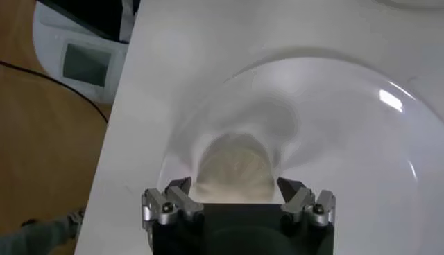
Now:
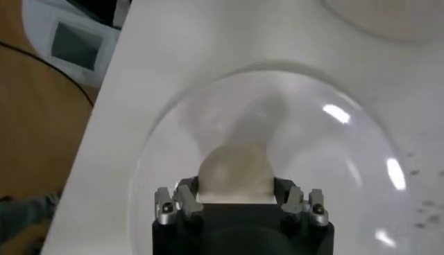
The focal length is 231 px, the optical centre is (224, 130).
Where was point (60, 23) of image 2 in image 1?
[69, 45]
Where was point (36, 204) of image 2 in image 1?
[59, 225]
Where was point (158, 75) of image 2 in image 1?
[173, 77]
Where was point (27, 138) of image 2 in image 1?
[46, 161]
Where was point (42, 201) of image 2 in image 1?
[65, 221]
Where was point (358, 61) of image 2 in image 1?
[390, 38]
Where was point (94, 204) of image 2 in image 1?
[118, 220]
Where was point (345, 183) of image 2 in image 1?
[391, 175]
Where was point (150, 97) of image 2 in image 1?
[167, 101]
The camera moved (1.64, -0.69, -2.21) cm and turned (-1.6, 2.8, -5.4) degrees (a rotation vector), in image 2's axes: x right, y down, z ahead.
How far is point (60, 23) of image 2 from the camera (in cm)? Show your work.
In image 1: (69, 45)
Lens distortion: small
With the camera's turn undone = (69, 45) rotated by (1.6, -2.8, 5.4) degrees = (60, 19)
Parallax in y = 19 - 23 = -4 px, too small to triangulate
Estimated depth ≈ 79.3 cm
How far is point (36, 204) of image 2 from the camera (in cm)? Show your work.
In image 1: (59, 225)
Lens distortion: small
With the camera's turn undone = (59, 225) rotated by (1.6, -2.8, 5.4) degrees = (35, 204)
Parallax in x = 35 - 36 = -1 px, too small to triangulate
Estimated depth ≈ 87.4 cm
